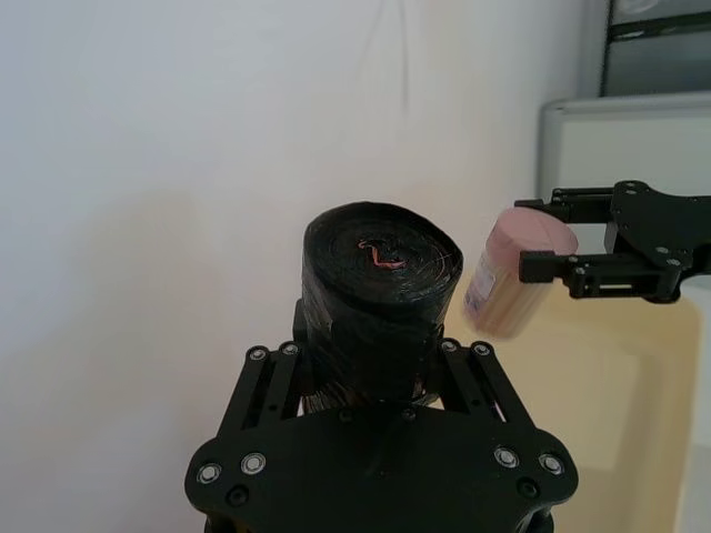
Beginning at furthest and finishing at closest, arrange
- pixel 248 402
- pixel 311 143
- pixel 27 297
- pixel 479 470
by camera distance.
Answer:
pixel 311 143, pixel 27 297, pixel 248 402, pixel 479 470

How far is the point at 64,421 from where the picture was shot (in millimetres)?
222

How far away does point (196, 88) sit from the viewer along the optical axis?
253 mm

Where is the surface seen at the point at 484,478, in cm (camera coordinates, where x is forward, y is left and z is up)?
(10.5, -3.2, -5.1)

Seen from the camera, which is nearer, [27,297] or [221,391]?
[27,297]

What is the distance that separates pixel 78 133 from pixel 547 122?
2.556 feet

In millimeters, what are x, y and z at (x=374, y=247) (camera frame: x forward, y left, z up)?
(144, -7, 7)

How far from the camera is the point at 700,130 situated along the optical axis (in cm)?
67.5

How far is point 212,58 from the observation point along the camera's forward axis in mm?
260

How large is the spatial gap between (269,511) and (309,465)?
15 millimetres

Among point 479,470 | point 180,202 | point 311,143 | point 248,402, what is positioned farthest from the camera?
point 311,143

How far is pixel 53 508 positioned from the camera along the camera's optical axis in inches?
8.87

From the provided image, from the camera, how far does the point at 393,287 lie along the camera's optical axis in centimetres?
13.2

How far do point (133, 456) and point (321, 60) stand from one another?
300 mm

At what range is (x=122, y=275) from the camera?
232 millimetres

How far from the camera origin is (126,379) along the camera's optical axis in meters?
0.243

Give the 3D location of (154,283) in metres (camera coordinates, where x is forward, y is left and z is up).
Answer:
(0.248, 0.114, -0.009)

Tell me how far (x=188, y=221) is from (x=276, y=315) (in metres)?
0.107

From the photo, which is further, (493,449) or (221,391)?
(221,391)

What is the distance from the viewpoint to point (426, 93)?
0.466 metres

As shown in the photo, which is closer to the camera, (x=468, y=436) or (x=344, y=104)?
(x=468, y=436)

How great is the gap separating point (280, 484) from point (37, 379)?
0.559ft

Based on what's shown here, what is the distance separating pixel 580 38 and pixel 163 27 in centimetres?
93.5
